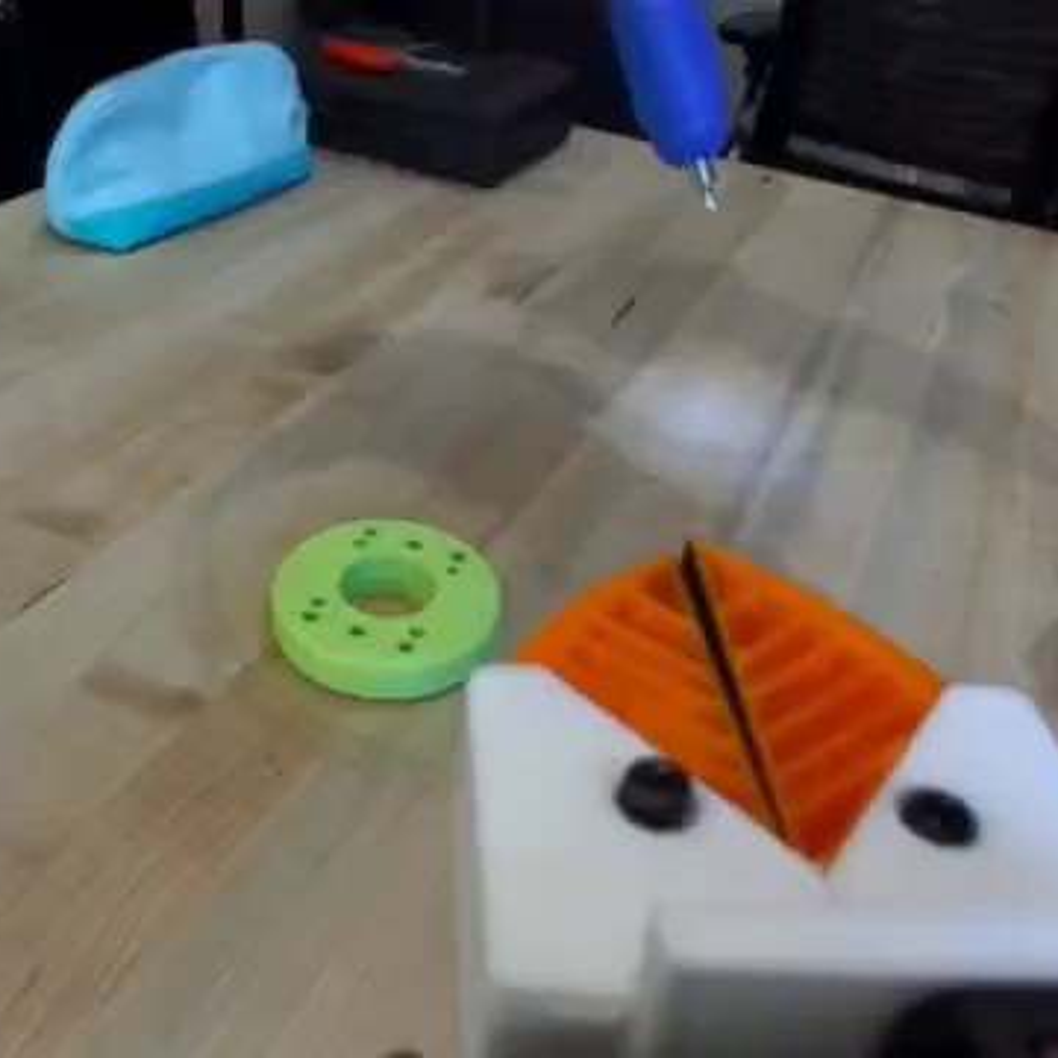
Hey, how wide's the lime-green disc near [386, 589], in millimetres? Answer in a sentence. The true width of the lime-green disc near [386, 589] is 85 mm.
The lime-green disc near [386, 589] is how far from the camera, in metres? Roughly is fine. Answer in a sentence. The z-distance from the camera to the lime-green disc near [386, 589] is 0.43 m.
